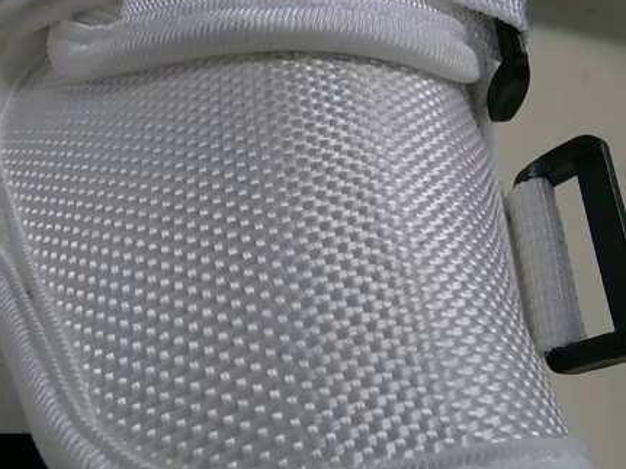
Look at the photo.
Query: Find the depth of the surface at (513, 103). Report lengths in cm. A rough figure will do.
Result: 8 cm
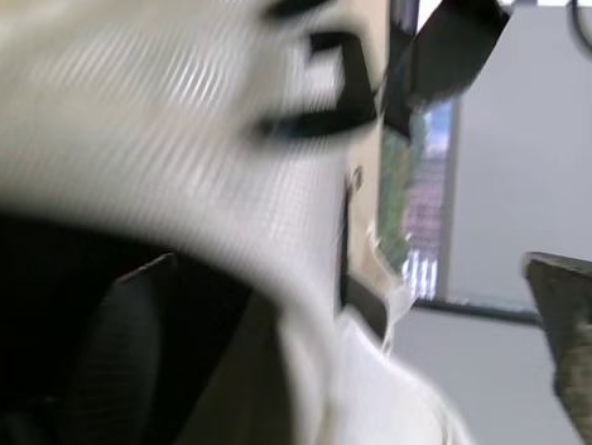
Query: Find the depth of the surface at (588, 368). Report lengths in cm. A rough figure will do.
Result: 8 cm
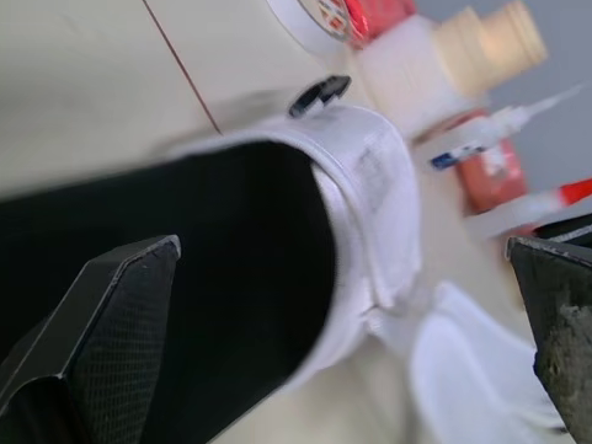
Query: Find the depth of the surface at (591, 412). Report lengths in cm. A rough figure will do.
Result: 7 cm
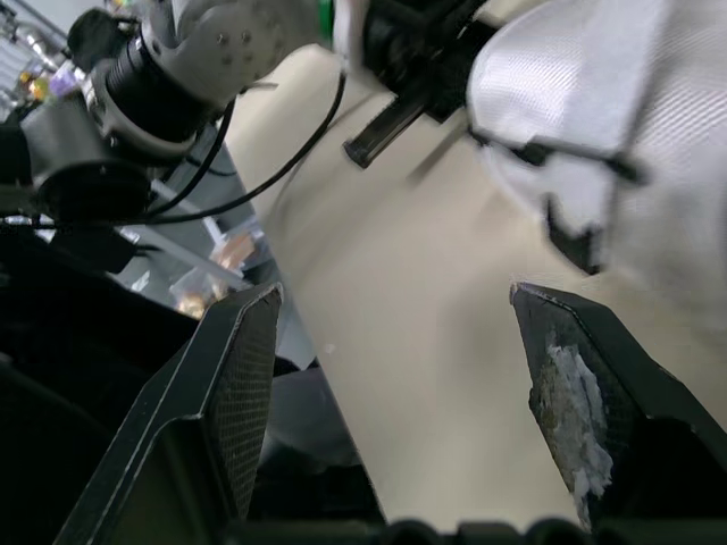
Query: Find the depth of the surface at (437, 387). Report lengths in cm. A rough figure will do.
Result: 18 cm
